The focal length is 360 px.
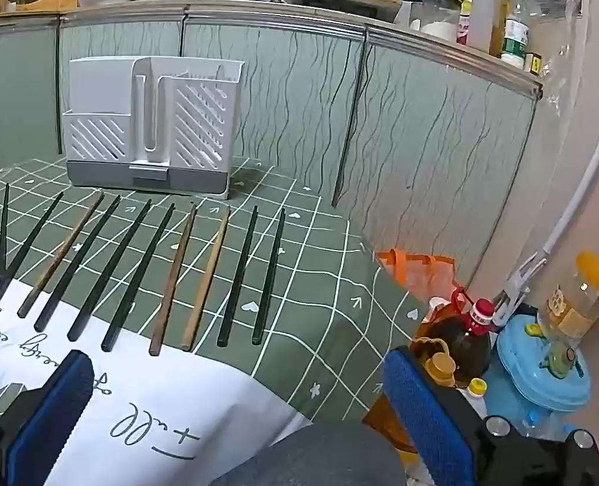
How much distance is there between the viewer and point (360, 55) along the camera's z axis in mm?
731

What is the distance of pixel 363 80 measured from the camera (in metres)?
0.752

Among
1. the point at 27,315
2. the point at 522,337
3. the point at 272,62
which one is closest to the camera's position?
the point at 27,315

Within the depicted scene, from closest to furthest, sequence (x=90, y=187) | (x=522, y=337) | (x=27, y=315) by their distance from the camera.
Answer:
(x=27, y=315) → (x=90, y=187) → (x=522, y=337)

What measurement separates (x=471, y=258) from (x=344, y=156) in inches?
17.35

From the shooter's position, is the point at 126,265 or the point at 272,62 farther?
the point at 272,62

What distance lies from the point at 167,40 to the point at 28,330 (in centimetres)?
82.6

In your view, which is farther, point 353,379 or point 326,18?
point 326,18

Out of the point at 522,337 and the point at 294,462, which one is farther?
the point at 522,337

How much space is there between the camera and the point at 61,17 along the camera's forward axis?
76.1 centimetres

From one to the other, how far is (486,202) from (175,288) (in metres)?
0.801

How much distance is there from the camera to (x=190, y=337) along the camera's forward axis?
0.863 ft

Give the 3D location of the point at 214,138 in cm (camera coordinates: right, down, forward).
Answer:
(-10.4, -13.4, 43.4)

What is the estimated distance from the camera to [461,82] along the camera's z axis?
27.96 inches

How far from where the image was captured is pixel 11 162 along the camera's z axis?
789mm

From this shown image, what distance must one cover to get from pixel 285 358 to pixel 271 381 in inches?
0.90

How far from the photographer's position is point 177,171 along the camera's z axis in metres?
0.449

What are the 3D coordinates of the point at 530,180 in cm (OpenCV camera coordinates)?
(55.2, -14.6, 71.1)

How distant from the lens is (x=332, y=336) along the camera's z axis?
0.319 meters

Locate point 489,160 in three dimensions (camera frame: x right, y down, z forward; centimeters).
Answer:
(47.4, -19.9, 78.1)

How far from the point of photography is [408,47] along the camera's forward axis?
2.288 feet

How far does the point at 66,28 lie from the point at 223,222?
937mm

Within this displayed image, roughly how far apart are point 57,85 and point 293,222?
97.5 centimetres
